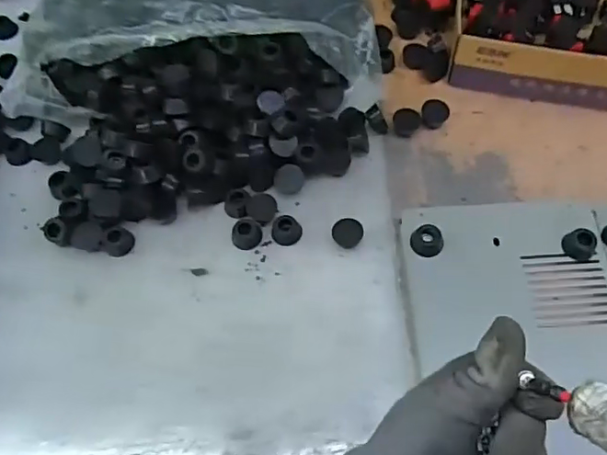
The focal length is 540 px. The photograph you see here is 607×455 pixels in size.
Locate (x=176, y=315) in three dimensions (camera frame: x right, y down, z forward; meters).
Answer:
(-0.098, 0.069, 0.424)

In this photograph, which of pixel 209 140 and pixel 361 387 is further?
pixel 209 140

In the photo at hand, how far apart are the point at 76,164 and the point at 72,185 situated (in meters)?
0.018

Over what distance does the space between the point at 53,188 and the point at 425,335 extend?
33.4 centimetres

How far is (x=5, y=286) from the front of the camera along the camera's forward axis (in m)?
0.445

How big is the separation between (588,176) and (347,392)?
27.8 cm

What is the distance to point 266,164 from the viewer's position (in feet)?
1.520

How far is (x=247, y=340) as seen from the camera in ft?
1.342

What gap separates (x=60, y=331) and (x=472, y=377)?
31.8 centimetres

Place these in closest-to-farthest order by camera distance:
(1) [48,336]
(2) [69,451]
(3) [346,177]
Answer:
1. (2) [69,451]
2. (1) [48,336]
3. (3) [346,177]

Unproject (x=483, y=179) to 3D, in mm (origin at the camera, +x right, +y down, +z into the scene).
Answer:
(155, -40, 466)

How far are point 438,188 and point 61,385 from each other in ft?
1.113

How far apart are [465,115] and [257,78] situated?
0.190 meters

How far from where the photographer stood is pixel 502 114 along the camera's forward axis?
49.8cm

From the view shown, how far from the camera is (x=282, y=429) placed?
0.376 m

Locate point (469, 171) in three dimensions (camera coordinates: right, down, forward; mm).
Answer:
(144, -48, 470)

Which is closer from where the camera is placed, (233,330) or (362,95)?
(233,330)

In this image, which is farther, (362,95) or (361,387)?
(362,95)

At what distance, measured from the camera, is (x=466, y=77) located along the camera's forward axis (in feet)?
1.667

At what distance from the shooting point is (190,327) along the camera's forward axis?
0.418m

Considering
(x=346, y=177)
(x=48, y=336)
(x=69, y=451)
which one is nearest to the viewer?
(x=69, y=451)

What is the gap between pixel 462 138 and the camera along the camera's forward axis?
487mm

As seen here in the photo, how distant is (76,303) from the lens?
436 millimetres
